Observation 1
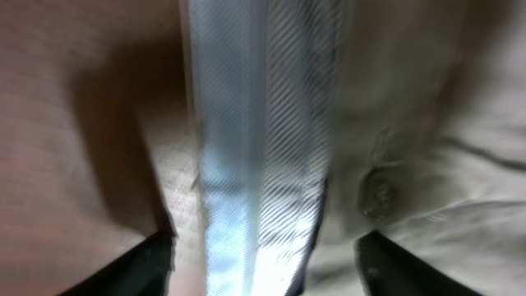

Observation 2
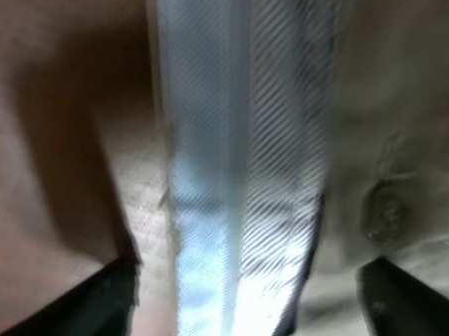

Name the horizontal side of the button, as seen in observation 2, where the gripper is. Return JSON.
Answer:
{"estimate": "left"}
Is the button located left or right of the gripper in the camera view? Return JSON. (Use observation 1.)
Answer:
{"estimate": "right"}
